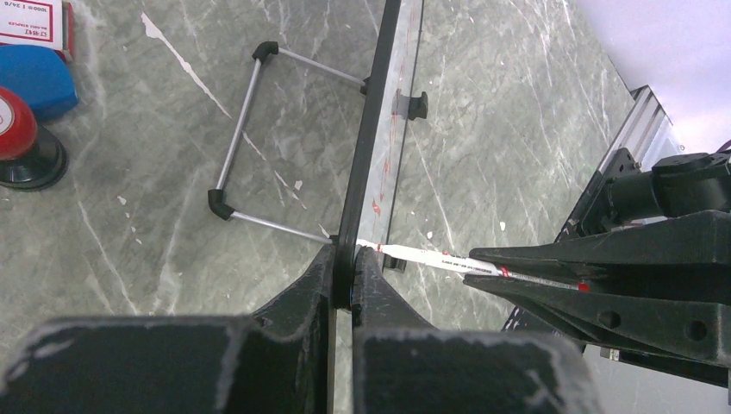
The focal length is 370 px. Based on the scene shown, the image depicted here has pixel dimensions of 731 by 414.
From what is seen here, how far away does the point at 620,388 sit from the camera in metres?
0.47

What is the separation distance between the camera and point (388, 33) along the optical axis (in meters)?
0.14

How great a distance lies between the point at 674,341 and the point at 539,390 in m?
0.16

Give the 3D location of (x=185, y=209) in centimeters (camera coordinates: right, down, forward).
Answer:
(-13.1, 0.0, 27.2)

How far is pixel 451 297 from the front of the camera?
0.37 meters

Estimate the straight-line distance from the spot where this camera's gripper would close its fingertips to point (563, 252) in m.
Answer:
0.12

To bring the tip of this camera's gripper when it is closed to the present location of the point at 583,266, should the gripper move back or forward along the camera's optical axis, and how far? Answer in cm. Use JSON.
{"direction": "forward", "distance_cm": 4.5}

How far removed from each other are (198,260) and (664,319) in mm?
273

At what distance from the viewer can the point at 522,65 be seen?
0.50 meters

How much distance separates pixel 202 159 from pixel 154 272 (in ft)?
0.29

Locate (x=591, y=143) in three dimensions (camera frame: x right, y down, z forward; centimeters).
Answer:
(33.8, -9.8, 54.9)

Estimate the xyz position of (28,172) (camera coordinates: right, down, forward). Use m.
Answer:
(-0.201, -0.022, 0.221)

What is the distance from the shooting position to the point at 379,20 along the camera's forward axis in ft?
1.29

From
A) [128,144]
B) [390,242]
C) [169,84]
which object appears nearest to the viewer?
[128,144]

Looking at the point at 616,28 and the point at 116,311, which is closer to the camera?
the point at 116,311

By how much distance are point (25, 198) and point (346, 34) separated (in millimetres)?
292

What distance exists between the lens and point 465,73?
44.3cm

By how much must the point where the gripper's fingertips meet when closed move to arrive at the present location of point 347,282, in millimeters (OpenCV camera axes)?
(1, 3, -46)

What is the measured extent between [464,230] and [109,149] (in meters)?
0.32

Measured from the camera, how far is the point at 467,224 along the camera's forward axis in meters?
0.40

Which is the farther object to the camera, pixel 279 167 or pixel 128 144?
pixel 279 167

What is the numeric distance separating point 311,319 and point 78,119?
26.5 cm

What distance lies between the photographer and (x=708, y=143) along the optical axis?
667mm

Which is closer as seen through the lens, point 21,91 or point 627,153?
point 21,91

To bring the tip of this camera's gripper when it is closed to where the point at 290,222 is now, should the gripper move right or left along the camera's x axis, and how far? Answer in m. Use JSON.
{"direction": "left", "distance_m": 0.055}

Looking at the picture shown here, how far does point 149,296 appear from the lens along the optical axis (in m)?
0.25

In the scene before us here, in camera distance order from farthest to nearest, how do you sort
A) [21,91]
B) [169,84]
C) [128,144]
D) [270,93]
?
[270,93] > [169,84] > [128,144] > [21,91]
